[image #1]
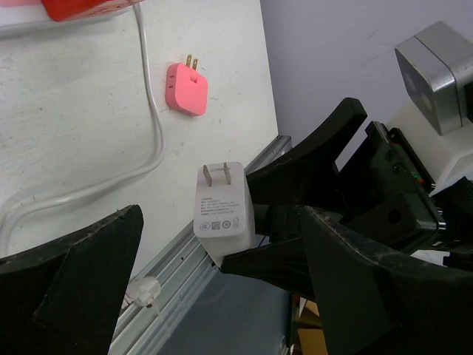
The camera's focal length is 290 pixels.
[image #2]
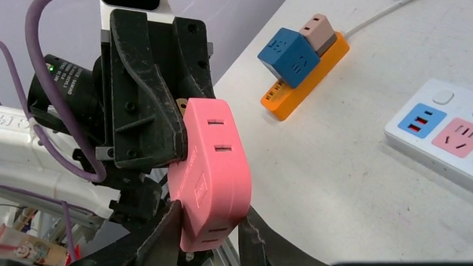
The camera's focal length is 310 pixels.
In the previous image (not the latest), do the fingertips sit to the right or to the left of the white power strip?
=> Right
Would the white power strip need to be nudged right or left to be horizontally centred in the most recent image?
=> Left
